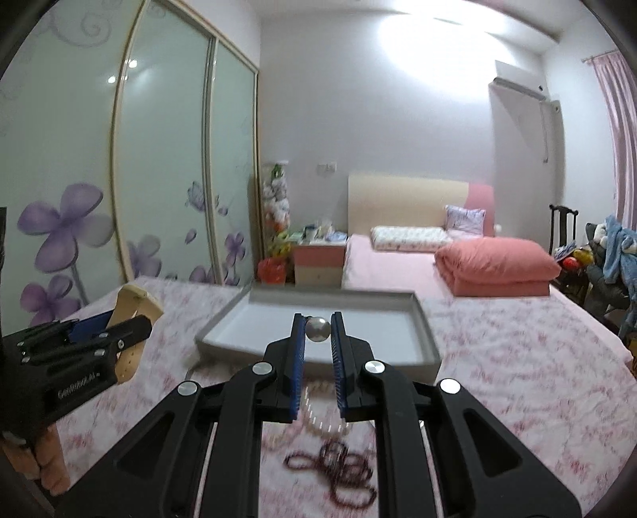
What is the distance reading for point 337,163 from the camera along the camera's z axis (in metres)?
2.16

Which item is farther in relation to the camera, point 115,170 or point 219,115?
point 219,115

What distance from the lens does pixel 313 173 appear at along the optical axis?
222.6 cm

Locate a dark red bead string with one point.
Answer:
(342,474)

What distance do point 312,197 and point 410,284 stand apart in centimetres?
136.6

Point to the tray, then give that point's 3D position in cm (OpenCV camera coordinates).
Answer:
[424, 324], at (16.2, 10.0, 34.0)

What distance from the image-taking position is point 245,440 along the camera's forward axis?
1.73 inches

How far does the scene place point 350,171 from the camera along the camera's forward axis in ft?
7.10

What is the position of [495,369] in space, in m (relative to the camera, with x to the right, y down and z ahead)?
(0.244, 0.152, 0.246)

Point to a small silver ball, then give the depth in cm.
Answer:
[317, 328], 12.1 cm

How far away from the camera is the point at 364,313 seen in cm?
42.8

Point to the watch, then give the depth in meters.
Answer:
(137, 301), 0.146 meters

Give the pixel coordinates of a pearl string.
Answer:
(319, 414)

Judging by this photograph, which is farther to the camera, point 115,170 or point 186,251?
point 186,251

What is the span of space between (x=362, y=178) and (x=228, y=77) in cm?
149.3

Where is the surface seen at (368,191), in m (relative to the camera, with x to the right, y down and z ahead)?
(0.450, -0.604, 2.135)

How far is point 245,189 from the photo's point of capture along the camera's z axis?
2.07 metres

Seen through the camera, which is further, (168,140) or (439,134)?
(439,134)

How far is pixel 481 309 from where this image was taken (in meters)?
0.41

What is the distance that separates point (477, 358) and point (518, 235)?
8.603 ft

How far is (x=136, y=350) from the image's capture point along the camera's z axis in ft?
0.44

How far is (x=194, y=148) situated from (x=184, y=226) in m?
0.52
